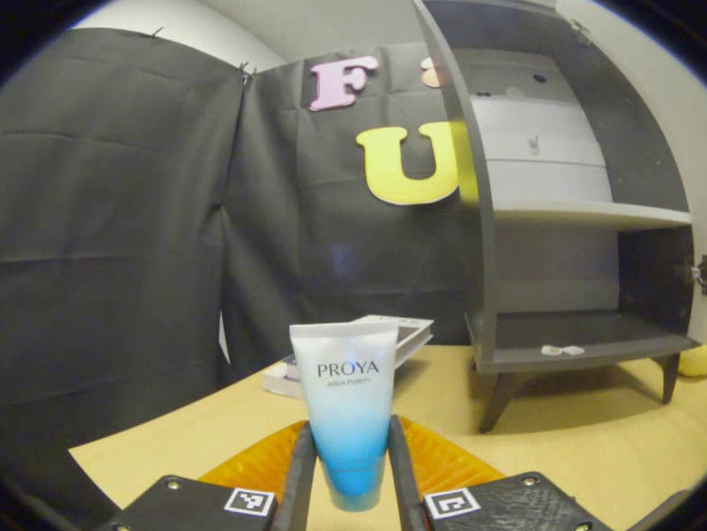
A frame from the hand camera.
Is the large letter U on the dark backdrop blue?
No, it is not.
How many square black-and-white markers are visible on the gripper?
There are two square markers visible on the gripper.
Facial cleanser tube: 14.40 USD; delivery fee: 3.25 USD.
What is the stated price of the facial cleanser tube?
The stated price of the facial cleanser tube is 14.40 USD.
Of the two, the spot at (414,337) and the surface at (239,240), which is closest to the camera? Use a full sentence.
Comparing the spot at (414,337) with the surface at (239,240), the nearer to the camera is the spot at (414,337).
Which is closest to the camera between the surface at (552,295) and the surface at (444,117)? Use a full sentence.
Comparing the surface at (552,295) with the surface at (444,117), the nearer to the camera is the surface at (552,295).
What's the z-distance of the surface at (156,390) from the camera? Use a full sentence.
The z-distance from the camera to the surface at (156,390) is 64.1 cm.
Depth to the tube at (344,408), please. Use a full sentence.
The z-distance from the camera to the tube at (344,408) is 11.1 cm.
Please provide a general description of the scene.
A gripper holds a white and blue PROYA tube above a light wooden surface. A dark shelving unit with legs stands on the right, and a white, book-like object lies behind the tube. A black backdrop bearing colourful letters covers the area behind them.
